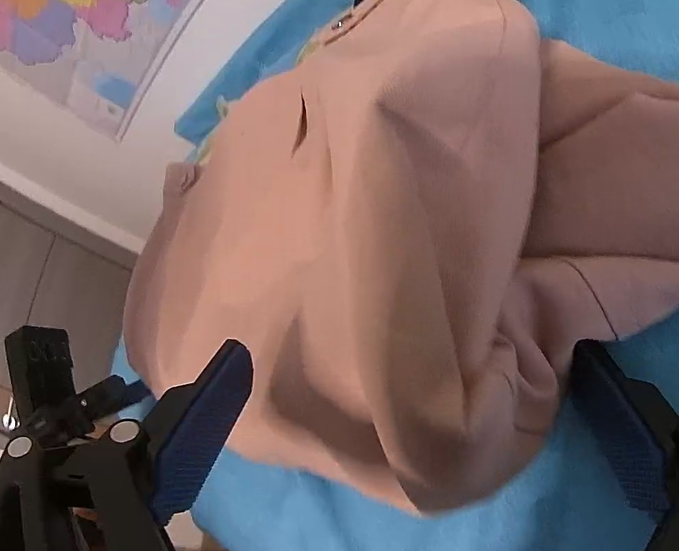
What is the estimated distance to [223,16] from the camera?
46.3cm

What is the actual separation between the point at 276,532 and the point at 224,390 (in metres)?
0.150

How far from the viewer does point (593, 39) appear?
141 mm

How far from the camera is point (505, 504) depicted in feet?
0.384

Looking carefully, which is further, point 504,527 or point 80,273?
point 80,273

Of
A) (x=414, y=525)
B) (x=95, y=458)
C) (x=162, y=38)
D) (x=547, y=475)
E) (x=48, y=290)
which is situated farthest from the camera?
(x=48, y=290)

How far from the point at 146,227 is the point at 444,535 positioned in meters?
1.407

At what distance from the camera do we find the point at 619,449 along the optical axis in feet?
0.252

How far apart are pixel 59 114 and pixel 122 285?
78.0 cm

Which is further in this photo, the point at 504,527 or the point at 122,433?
the point at 504,527

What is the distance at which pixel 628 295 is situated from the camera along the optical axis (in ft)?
0.295

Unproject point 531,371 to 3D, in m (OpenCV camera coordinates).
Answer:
(0.047, 0.026, 0.098)

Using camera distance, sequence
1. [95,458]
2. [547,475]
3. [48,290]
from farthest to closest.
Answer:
[48,290], [547,475], [95,458]

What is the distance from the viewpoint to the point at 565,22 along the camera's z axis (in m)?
0.152

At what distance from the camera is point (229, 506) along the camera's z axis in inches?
9.82

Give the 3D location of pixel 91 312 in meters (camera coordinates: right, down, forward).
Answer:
(-0.897, 0.156, 1.329)

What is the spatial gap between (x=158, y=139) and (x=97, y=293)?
0.836 meters

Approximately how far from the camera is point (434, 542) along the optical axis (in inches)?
5.24

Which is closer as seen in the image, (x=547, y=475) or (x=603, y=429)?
(x=603, y=429)

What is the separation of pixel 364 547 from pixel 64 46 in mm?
814

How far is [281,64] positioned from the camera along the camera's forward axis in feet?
1.592

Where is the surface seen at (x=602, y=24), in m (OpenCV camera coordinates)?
(0.115, -0.111, 0.137)

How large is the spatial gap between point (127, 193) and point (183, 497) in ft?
3.937
